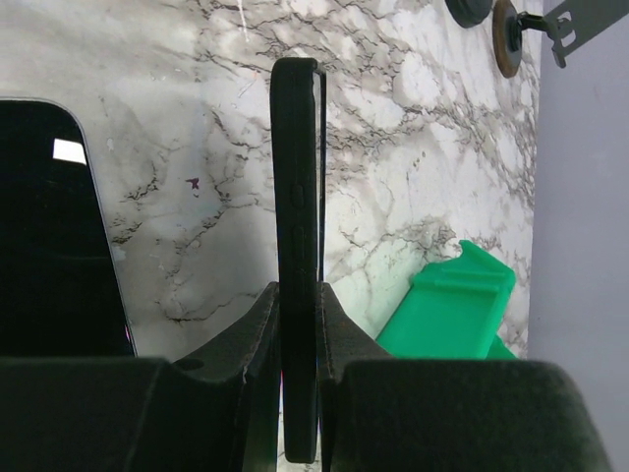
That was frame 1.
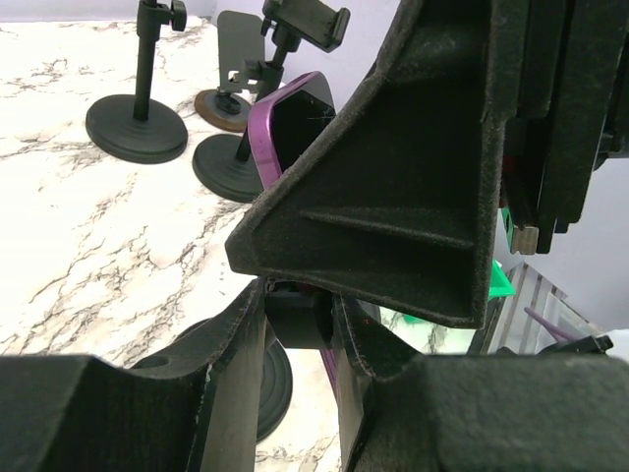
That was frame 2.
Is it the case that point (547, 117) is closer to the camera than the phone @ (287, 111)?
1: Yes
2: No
1
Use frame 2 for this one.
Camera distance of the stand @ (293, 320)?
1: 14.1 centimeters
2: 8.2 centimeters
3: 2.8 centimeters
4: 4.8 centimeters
1
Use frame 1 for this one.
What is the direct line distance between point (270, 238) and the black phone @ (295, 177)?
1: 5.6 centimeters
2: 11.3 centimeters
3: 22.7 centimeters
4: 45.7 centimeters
2
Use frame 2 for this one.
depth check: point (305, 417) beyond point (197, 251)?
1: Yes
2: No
2
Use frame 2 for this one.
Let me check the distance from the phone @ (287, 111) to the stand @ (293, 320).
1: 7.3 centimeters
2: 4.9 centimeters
1
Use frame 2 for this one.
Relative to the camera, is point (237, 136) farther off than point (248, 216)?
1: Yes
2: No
1
